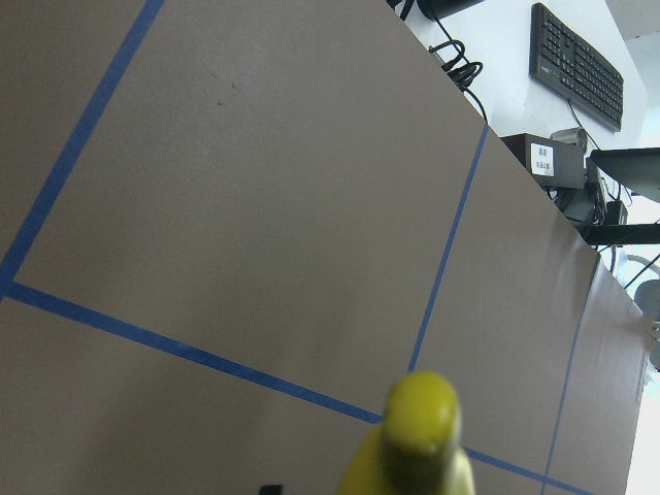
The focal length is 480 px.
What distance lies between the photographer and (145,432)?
0.345m

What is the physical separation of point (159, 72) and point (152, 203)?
96mm

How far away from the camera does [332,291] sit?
46.0cm

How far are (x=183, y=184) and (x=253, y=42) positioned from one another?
0.448ft

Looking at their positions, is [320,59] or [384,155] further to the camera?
[384,155]

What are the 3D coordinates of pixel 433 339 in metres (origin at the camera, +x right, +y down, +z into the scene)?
(0.122, 0.106, 0.563)

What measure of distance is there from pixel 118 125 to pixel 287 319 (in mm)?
206

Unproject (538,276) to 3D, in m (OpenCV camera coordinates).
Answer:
(0.318, 0.042, 0.729)

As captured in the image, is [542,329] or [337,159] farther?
[542,329]

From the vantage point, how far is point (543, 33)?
0.924 m

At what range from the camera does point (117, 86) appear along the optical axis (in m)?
0.329

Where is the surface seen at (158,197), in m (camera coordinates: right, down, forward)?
(-0.125, -0.038, 0.349)

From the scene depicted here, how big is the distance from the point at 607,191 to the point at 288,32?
0.991 metres

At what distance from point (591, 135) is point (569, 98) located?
6.14 inches

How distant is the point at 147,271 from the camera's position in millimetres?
345

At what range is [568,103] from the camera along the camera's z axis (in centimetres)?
103.1

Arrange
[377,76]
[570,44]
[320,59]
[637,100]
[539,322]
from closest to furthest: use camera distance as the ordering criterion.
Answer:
[320,59], [377,76], [539,322], [570,44], [637,100]

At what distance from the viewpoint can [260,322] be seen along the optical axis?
1.335 ft

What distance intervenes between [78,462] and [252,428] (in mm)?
134

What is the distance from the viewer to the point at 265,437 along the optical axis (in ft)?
1.352

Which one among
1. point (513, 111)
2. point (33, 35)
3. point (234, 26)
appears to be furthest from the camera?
point (513, 111)

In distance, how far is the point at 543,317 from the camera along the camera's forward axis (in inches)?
29.18

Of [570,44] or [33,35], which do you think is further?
[570,44]
